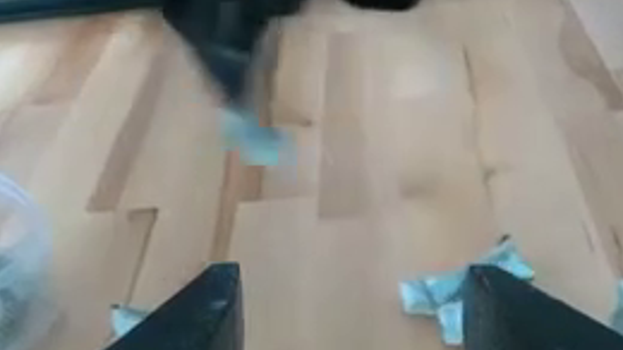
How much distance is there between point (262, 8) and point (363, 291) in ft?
0.454

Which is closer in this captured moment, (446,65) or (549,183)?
(549,183)

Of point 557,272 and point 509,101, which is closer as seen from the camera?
point 557,272

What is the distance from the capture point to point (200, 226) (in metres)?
0.406

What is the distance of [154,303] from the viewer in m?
0.363

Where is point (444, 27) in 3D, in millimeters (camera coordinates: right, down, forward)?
(94, -105, 555)

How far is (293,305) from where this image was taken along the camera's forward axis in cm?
35.1

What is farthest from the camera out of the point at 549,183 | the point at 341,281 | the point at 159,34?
the point at 159,34

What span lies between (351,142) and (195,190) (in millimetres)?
94

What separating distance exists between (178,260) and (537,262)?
0.563ft

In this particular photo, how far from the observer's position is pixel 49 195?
17.54 inches

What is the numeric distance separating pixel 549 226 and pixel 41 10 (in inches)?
19.14

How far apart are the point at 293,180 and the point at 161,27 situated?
25.0 cm

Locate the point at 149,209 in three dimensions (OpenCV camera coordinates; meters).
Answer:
(-0.089, 0.019, 0.424)

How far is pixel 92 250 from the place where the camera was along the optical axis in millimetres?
400

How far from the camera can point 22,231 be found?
0.365 meters

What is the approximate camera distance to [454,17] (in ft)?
1.863

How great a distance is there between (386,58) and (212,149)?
14.4cm

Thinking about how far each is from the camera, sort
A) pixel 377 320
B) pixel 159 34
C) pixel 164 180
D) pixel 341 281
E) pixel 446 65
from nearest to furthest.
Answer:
pixel 377 320 < pixel 341 281 < pixel 164 180 < pixel 446 65 < pixel 159 34

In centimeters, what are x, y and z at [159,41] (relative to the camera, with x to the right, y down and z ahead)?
(-11.8, -10.3, 59.6)

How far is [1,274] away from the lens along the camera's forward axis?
31.4 cm

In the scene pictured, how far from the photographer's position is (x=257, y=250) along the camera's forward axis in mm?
385
